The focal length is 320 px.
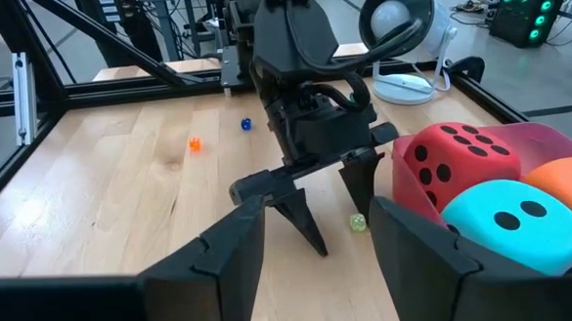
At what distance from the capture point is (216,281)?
0.190ft

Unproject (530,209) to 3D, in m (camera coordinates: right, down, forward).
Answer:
(0.181, 0.036, 0.230)

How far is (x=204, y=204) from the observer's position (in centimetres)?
37.4

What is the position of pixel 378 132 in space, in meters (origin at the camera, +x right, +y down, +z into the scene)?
(0.098, -0.030, 0.332)

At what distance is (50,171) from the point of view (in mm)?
439

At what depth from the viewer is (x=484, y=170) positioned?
269 millimetres

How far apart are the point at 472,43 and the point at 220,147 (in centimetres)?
327.5

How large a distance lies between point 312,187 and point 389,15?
278 mm

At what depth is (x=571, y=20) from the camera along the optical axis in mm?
2847

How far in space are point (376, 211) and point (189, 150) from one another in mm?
397

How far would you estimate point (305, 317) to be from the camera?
26.6cm

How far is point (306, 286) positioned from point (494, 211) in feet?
0.543

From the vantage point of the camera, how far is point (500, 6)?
2944mm

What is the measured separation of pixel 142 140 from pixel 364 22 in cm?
38.0

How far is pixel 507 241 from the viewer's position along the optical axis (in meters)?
0.218

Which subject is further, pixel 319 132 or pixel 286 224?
pixel 286 224

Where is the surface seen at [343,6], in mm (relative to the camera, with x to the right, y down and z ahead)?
(699, -1874, 3797)

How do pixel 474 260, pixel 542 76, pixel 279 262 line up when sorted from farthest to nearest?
pixel 542 76
pixel 279 262
pixel 474 260

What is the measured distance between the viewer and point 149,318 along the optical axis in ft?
0.121

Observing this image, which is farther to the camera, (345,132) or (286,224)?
(286,224)

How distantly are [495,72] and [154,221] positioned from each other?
284.4cm

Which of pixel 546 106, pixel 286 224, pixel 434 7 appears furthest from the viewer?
pixel 546 106
